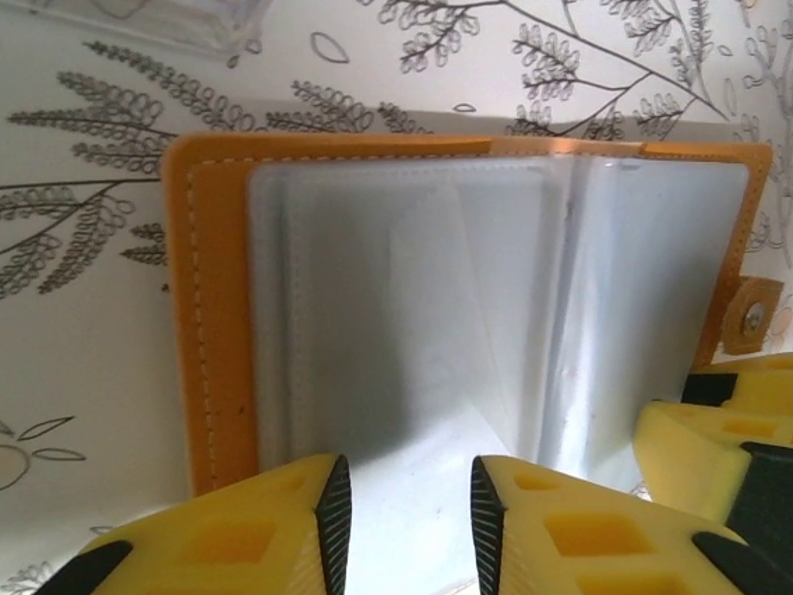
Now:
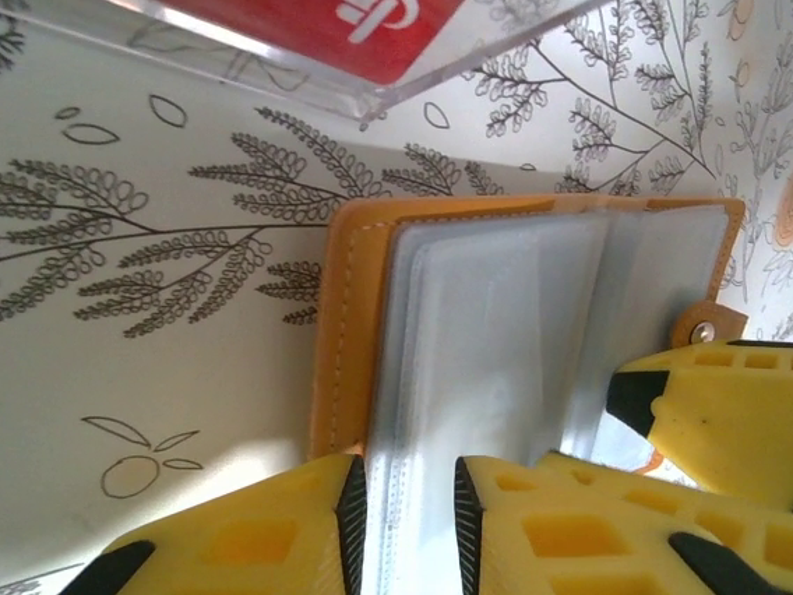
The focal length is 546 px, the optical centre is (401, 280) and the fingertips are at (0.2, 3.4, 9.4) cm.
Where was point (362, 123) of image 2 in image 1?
[229, 58]
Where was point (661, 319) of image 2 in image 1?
[667, 285]
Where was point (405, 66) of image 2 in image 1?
out of view
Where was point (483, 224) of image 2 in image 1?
[383, 165]
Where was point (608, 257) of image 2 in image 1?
[577, 212]
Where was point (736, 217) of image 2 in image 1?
[761, 165]
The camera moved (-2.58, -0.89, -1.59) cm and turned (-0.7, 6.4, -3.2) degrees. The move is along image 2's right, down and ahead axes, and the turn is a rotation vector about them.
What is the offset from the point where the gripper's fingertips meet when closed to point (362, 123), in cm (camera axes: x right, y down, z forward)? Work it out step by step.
Same point in image 1: (229, 58)
Lens distortion: small
Corrected for the turn = (229, 58) rotated by (0.7, -6.4, 3.2) degrees = (172, 29)
Shift in x = 172 - 362 = -190 px
Pixels from centre = 172 - 401 = -229 px
Depth = (focal length * move right - pixels from centre * move ahead) / shift = (546 * (-2.58) - (-229) * (-1.59)) / (-190) = (-1408.68 - 364.11) / (-190) = -1772.79 / (-190) = 9.3 cm
Right of the camera = (x - centre x) * depth / focal length = (362 - 401) * 9.3 / 546 = -0.7 cm
Down from the camera = (y - centre y) * depth / focal length = (123 - 280) * 9.3 / 546 = -2.7 cm
Offset = (right, down, depth) - fingertips = (-0.7, -2.7, 9.3) - (0.2, 3.4, 9.4) = (-0.9, -6.1, -0.1) cm
Would the fingertips close on that exact spot? no
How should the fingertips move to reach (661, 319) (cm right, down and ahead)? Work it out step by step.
Same point in image 1: (667, 285)
Lens distortion: small
Corrected for the turn = (667, 285) rotated by (0.7, -6.4, 3.2) degrees = (595, 291)
Shift in x = 595 - 661 = -66 px
Pixels from centre = 595 - 401 = 194 px
Depth = (focal length * move right - pixels from centre * move ahead) / shift = (546 * (-2.58) - 194 * (-1.59)) / (-66) = (-1408.68 - (-308.46)) / (-66) = -1100.22 / (-66) = 16.7 cm
Right of the camera = (x - centre x) * depth / focal length = (661 - 401) * 16.7 / 546 = 8.0 cm
Down from the camera = (y - centre y) * depth / focal length = (319 - 280) * 16.7 / 546 = 1.2 cm
Offset = (right, down, depth) - fingertips = (8.0, 1.2, 16.7) - (0.2, 3.4, 9.4) = (7.8, -2.2, 7.3) cm
Would the fingertips close on that exact spot? no
